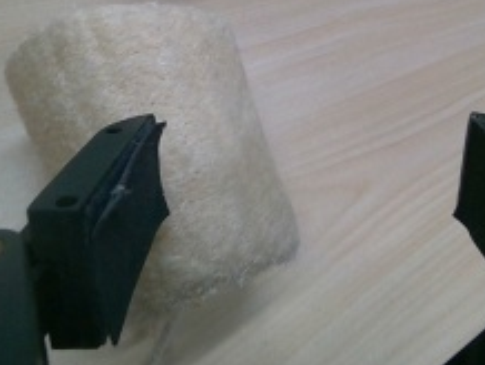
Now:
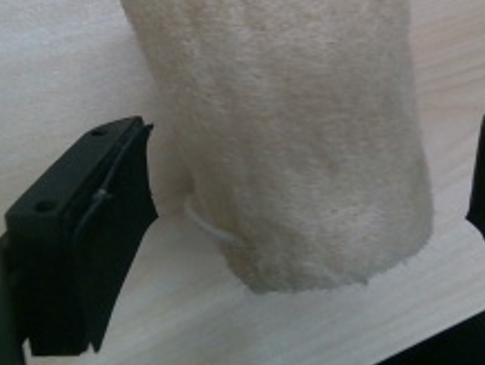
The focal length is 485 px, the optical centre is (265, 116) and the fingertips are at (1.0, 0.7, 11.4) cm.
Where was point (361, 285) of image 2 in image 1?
out of view
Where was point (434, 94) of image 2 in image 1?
[306, 178]
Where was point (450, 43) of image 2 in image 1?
[308, 135]
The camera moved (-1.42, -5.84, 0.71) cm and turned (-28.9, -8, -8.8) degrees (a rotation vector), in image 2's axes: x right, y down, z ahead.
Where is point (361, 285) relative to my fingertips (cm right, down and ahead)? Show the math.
In image 1: out of view, so can't triangulate
Depth ≈ 17.0 cm
Right of the camera = (x - centre x) * depth / focal length = (361 - 265) * 17.0 / 485 = 3.4 cm
Down from the camera = (y - centre y) * depth / focal length = (285 - 116) * 17.0 / 485 = 5.9 cm
From the fingertips = (right, down, depth) - fingertips = (3.4, 5.9, 17.0) - (1.0, 0.7, 11.4) = (2.4, 5.2, 5.6) cm
Between the fingers? no
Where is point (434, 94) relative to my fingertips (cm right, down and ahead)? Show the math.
In image 1: (306, 178)
Lens distortion: small
With the camera's turn undone = (306, 178) rotated by (28.9, 8, 8.8) degrees = (391, -65)
Shift in y = -65 - 94 = -159 px
Pixels from centre = -65 - 116 = -181 px
Depth = (focal length * move down - pixels from centre * move ahead) / shift = (485 * (-5.84) - (-181) * 0.71) / (-159) = (-2832.4 - (-128.51)) / (-159) = -2703.89 / (-159) = 17.0 cm
Right of the camera = (x - centre x) * depth / focal length = (434 - 265) * 17.0 / 485 = 5.9 cm
Down from the camera = (y - centre y) * depth / focal length = (94 - 116) * 17.0 / 485 = -0.8 cm
From the fingertips = (right, down, depth) - fingertips = (5.9, -0.8, 17.0) - (1.0, 0.7, 11.4) = (4.9, -1.5, 5.6) cm
Between the fingers? no
